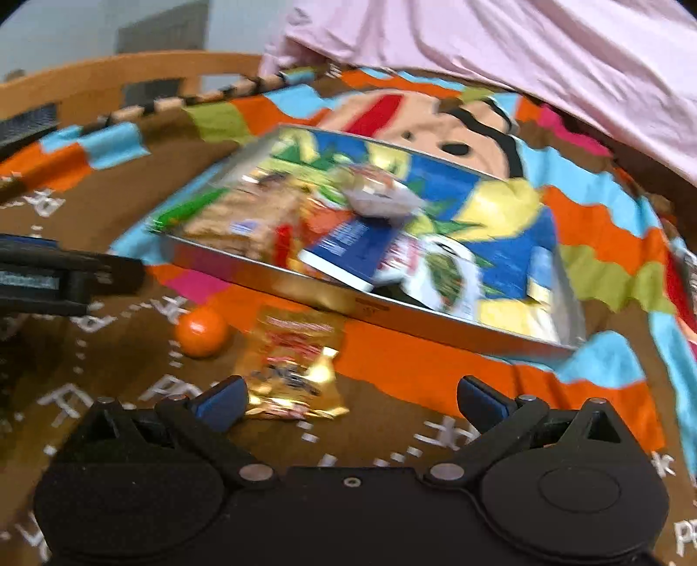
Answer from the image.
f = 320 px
1. Measure how far the gold packet located at 292,366 and the point at 213,403 are from each other. In cm, please.
8.3 centimetres
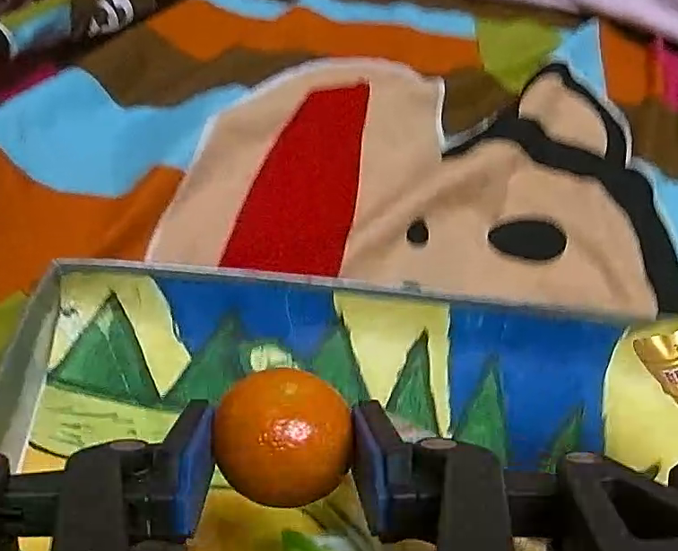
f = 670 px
2. Measure how far the open box located at 117,280 and the small orange mandarin located at 283,437 are from each other. In cm, please.
15.5 centimetres
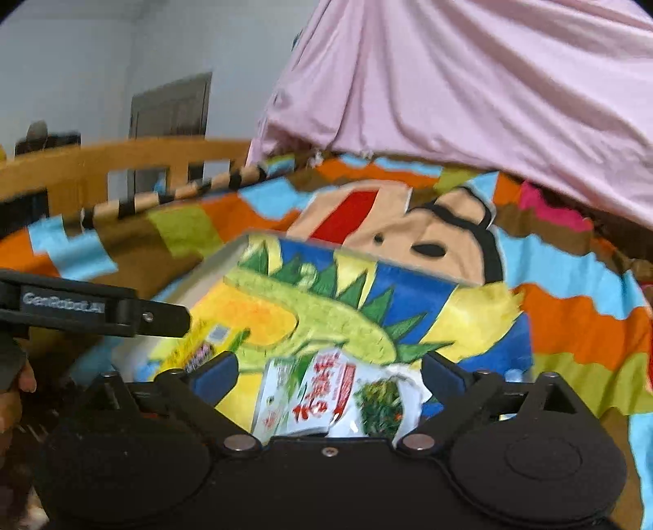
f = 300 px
3. Measure how far the point at 239,197 and the green-and-white snack bag located at 331,396 are from each other. In cm, please.
35.7 centimetres
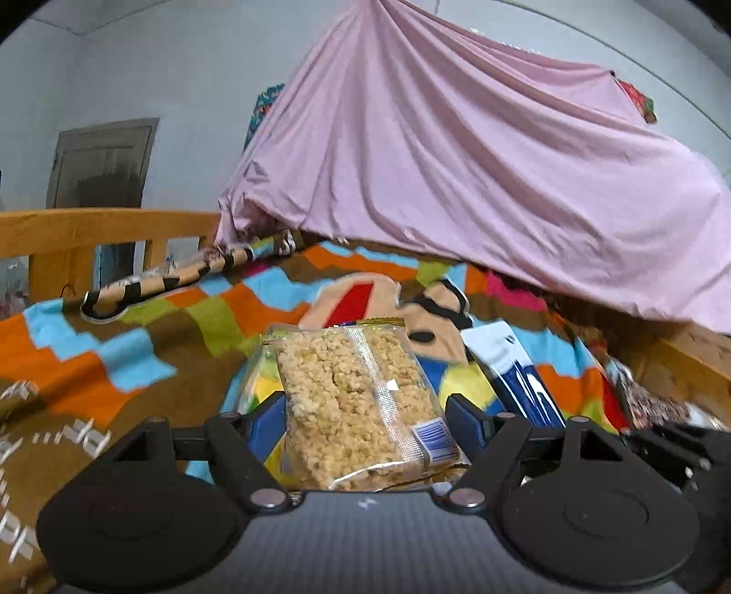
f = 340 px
4. Measure how far the puffed-rice packet located at 360,402 and the point at 342,400 are from each other. In cm, please.
0.8 centimetres
